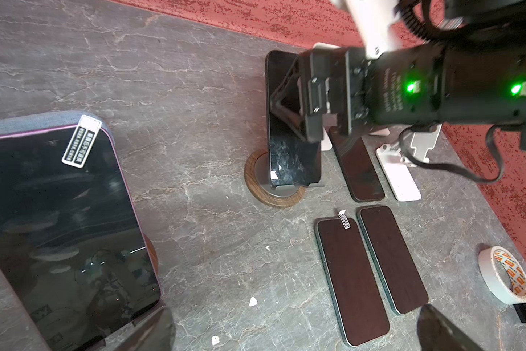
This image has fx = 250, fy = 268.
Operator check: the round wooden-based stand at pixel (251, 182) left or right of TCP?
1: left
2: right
1

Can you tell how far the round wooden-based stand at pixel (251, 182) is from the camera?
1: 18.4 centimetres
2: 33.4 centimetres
2

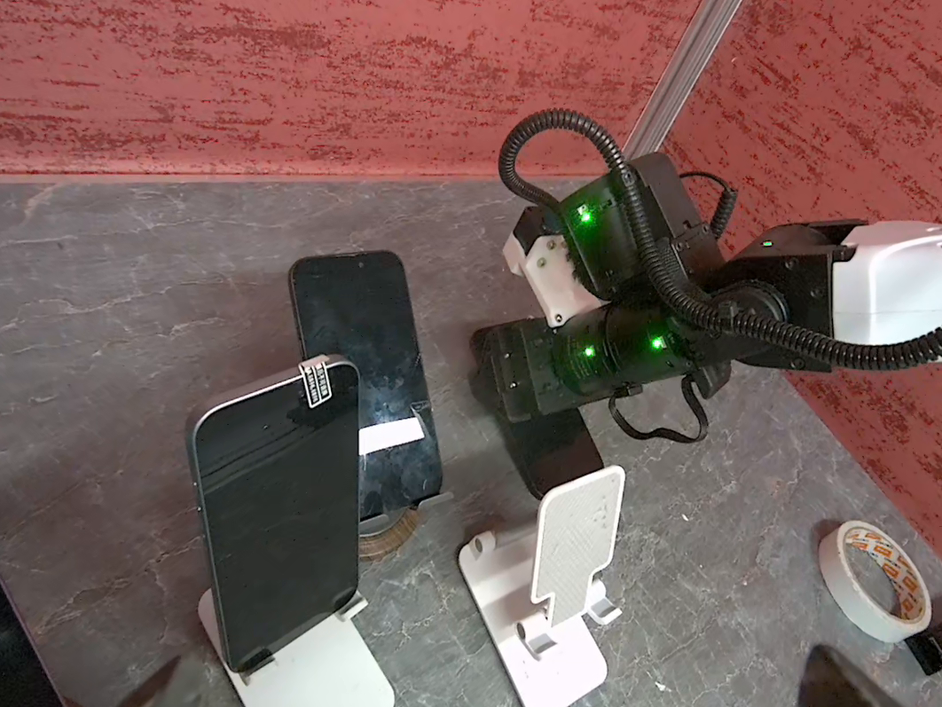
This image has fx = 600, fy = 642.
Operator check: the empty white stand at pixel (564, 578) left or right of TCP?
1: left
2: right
2

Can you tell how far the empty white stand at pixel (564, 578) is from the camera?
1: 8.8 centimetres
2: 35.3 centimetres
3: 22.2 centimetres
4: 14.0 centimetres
2

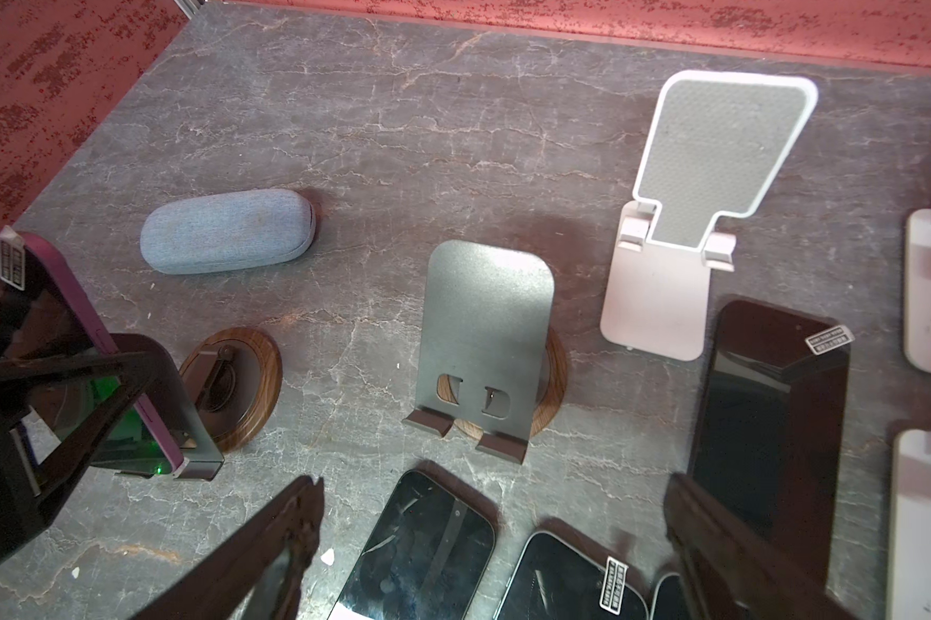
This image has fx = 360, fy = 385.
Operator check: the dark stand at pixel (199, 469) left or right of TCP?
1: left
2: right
1

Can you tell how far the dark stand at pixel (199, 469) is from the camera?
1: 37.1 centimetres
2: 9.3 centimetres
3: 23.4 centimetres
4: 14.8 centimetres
3

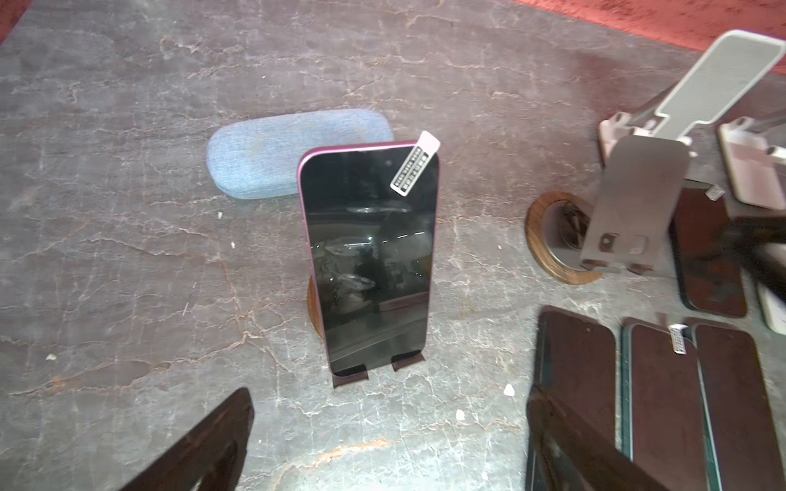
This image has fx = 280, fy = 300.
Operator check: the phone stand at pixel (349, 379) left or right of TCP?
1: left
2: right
1

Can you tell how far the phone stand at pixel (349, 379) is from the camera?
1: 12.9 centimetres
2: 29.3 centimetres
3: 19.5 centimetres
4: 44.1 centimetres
3

